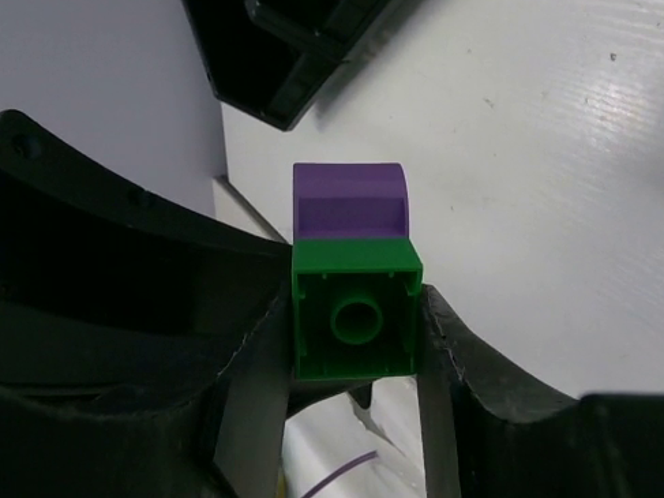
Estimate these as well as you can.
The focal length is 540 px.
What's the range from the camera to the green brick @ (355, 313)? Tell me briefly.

139 millimetres from the camera.

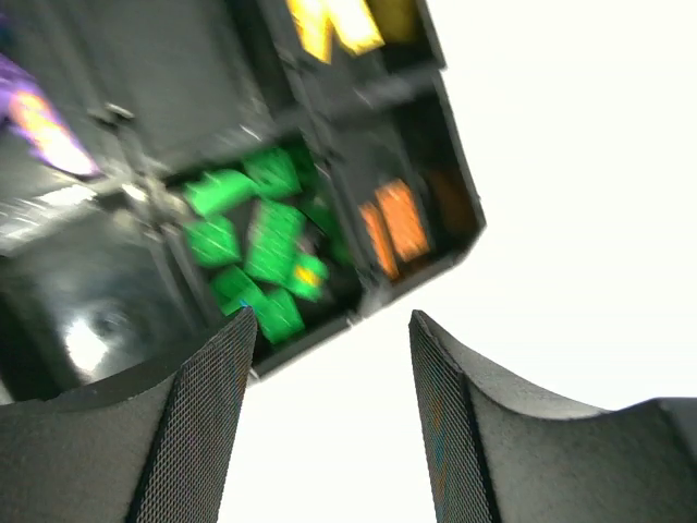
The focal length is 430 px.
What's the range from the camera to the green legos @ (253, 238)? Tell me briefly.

351 millimetres from the camera.

